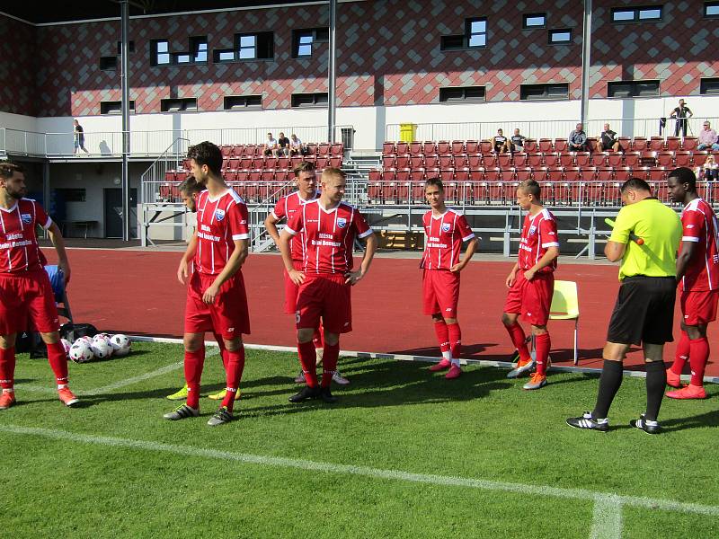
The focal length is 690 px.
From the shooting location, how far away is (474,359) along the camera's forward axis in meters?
7.47

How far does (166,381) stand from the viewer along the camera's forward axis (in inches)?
252

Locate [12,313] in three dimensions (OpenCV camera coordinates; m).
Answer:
(-2.80, 0.36, 5.59)

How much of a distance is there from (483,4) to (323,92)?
24.5ft

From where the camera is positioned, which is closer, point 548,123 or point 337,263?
point 337,263

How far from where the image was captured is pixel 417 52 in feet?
94.1

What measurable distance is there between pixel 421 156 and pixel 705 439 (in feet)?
67.8

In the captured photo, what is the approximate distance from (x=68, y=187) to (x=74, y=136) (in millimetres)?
2695

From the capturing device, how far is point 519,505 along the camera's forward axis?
3822 millimetres

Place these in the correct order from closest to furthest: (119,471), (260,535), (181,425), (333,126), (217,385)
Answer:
(260,535), (119,471), (181,425), (217,385), (333,126)

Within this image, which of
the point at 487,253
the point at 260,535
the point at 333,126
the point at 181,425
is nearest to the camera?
the point at 260,535

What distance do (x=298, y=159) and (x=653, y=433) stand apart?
22.2 metres

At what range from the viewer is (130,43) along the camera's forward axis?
32562mm

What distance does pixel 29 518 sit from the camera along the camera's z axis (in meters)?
3.63

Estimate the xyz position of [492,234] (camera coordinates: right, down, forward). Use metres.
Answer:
(4.70, -1.25, 24.39)

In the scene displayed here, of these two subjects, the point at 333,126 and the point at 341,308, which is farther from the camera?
the point at 333,126

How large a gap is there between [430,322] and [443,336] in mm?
2971

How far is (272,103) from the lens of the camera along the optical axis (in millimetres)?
30547

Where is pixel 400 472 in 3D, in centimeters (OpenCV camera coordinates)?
(25, 126, 427)

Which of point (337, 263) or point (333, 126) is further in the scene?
point (333, 126)

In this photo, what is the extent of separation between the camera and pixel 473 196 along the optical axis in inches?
890

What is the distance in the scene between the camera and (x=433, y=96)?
93.5ft

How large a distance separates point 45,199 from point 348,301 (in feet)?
99.5
